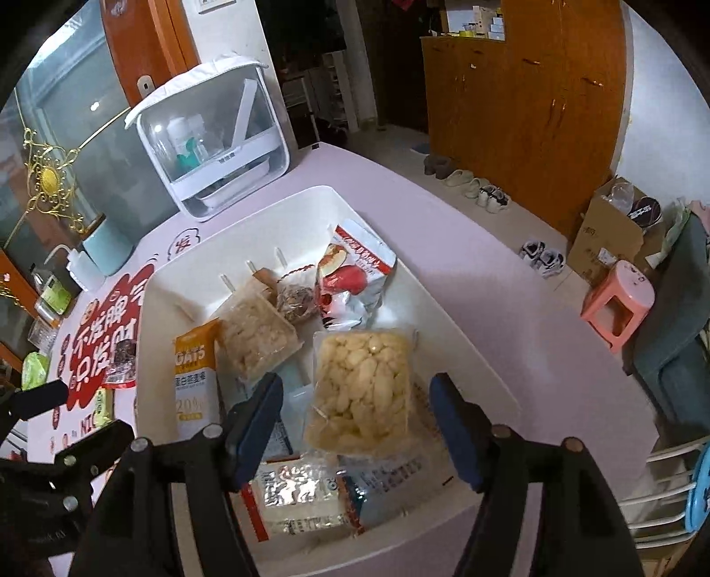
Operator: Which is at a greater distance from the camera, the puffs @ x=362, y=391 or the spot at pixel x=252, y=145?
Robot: the spot at pixel x=252, y=145
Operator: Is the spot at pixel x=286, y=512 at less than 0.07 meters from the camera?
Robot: no
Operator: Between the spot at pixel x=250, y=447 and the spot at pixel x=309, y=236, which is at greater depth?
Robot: the spot at pixel x=309, y=236
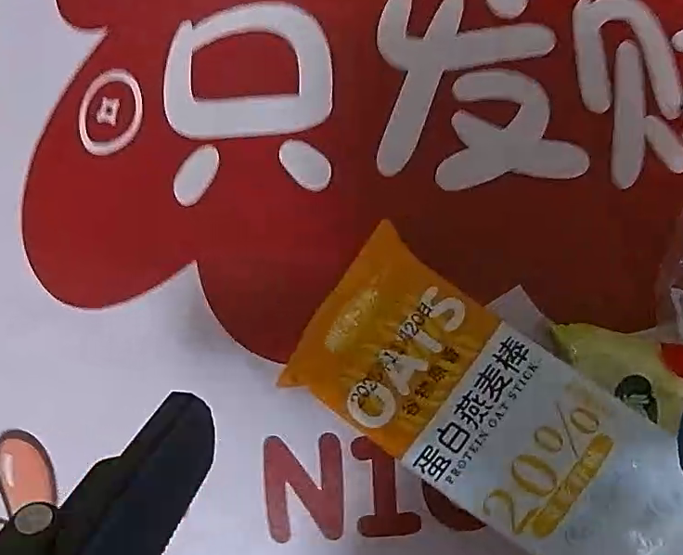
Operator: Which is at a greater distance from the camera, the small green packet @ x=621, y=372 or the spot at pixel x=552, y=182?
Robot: the spot at pixel x=552, y=182
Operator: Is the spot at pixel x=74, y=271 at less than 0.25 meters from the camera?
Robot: yes
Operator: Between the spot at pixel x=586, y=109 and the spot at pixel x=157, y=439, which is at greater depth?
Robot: the spot at pixel x=586, y=109
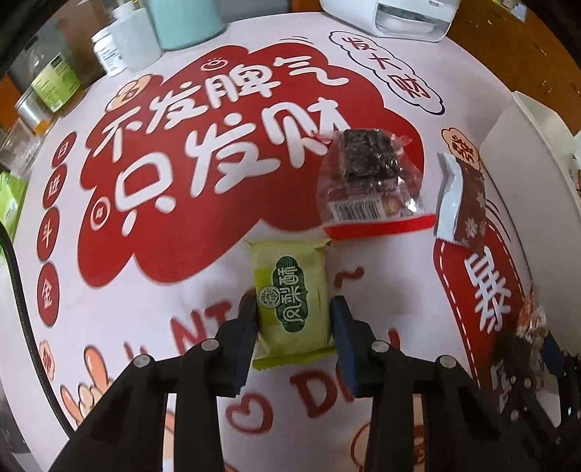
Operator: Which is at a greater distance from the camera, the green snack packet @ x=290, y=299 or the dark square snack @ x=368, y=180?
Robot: the dark square snack
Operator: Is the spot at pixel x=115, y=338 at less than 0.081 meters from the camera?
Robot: no
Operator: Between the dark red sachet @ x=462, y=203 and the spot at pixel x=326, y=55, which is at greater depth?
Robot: the spot at pixel x=326, y=55
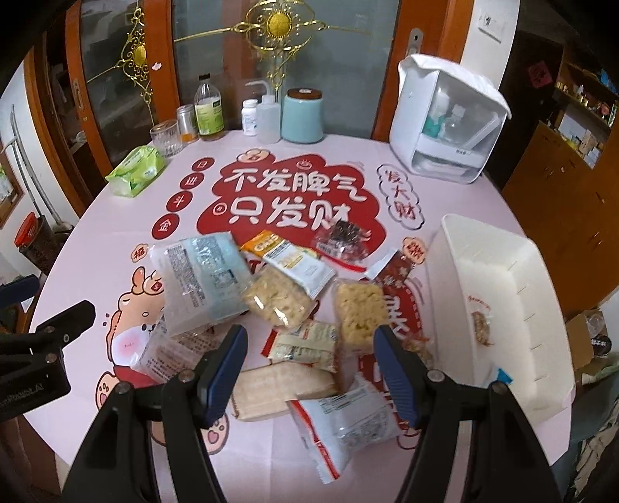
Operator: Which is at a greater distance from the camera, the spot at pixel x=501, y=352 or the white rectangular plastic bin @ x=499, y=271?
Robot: the white rectangular plastic bin @ x=499, y=271
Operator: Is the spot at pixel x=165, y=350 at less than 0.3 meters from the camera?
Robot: yes
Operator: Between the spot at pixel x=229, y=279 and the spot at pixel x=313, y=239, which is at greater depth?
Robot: the spot at pixel x=313, y=239
